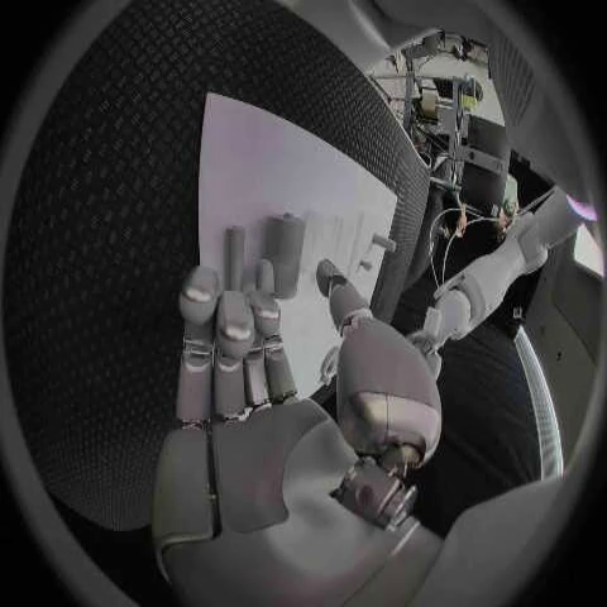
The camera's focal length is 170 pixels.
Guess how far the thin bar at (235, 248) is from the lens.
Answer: 0.121 m
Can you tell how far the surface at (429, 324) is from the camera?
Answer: 0.344 m
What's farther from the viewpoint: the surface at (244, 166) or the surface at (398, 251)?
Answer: The surface at (398, 251)
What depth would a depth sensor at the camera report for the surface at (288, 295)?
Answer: 0.156 m
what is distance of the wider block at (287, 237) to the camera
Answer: 0.134 m
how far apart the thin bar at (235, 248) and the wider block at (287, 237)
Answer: 0.042 m
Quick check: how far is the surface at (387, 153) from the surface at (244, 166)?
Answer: 0.279 m
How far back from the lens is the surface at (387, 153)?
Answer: 0.243 m
